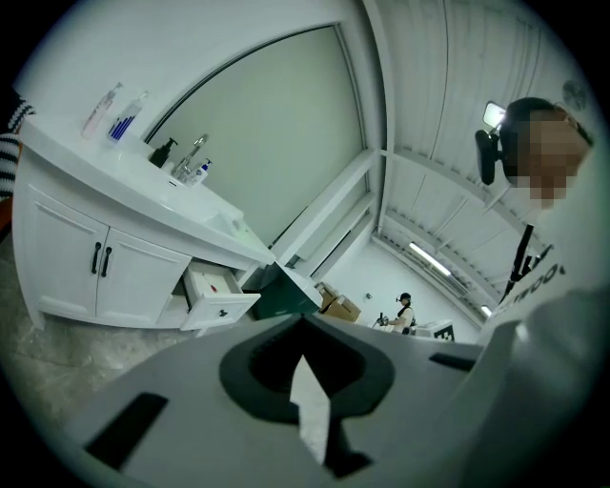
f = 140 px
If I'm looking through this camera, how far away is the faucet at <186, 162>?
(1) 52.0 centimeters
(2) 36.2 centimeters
1
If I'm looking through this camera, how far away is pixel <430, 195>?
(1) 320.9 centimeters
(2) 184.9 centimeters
2
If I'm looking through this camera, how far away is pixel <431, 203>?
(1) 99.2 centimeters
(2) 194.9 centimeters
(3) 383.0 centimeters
2
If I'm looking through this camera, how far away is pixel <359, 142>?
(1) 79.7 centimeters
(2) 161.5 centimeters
2
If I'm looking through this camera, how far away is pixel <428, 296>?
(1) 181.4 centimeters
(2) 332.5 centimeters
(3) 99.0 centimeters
2
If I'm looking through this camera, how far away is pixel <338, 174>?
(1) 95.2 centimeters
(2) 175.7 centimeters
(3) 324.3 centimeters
2
